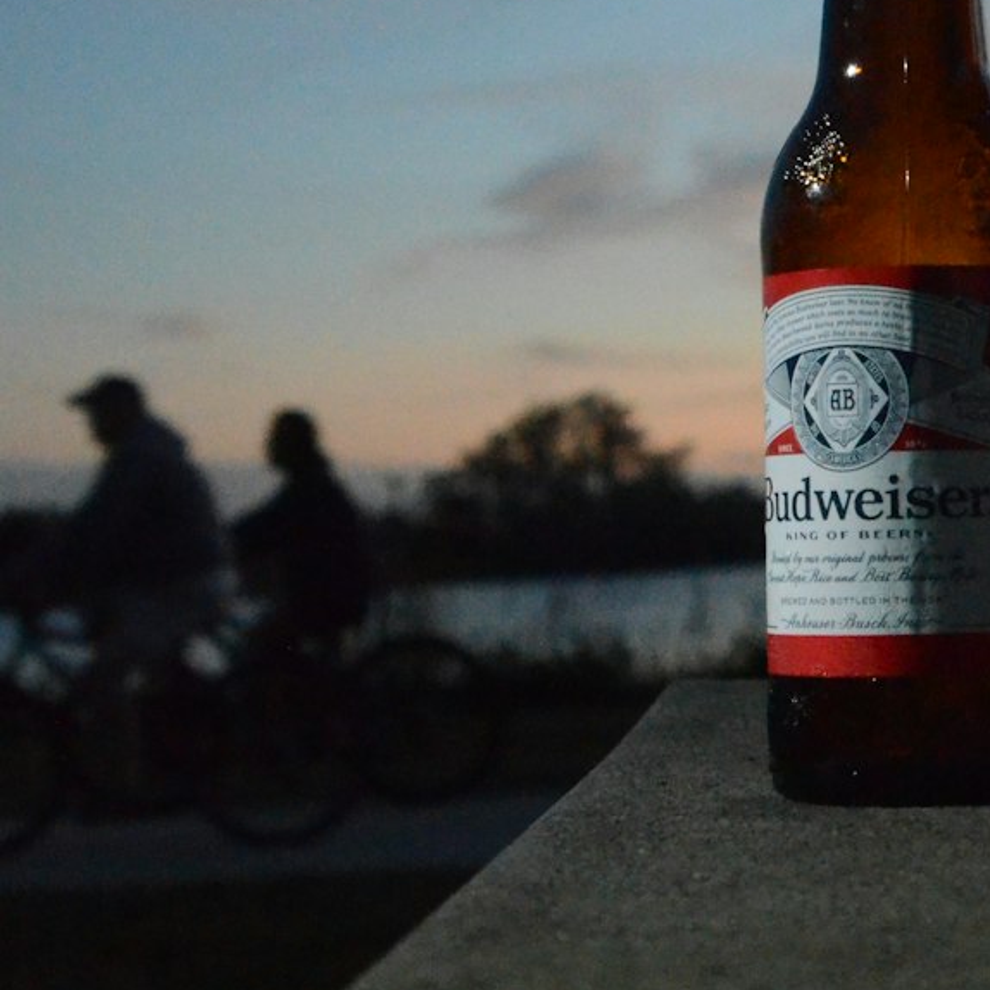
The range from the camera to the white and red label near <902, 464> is 28.3 inches.
